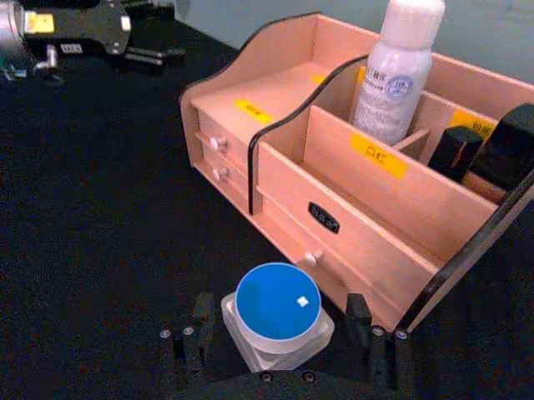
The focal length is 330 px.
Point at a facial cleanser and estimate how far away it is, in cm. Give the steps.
Position in the image: (396, 70)
Endpoints: (369, 56), (426, 76)
Apparent span = √((426 − 369)² + (76 − 56)²) = 60 px
True span ≈ 4.2 cm
Distance from the camera = focal length × true span / apparent span = 330 × 4.2 / 60 = 23.1 cm
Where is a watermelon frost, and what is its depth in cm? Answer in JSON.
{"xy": [277, 307], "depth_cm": 20.1}
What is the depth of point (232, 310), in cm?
21.9
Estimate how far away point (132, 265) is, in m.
0.287
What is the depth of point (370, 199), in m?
0.271
